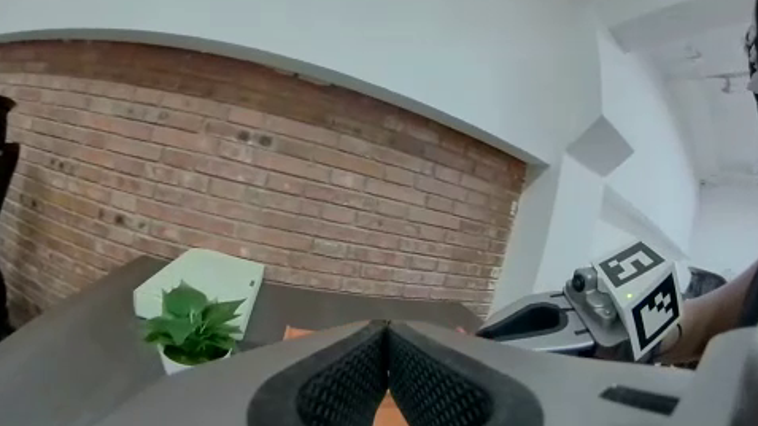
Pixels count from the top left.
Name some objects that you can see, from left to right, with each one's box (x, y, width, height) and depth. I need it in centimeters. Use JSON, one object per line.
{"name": "white plastic box", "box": [133, 250, 131, 81], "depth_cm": 54.7}
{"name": "green potted plant", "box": [145, 281, 98, 93], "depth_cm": 22.4}

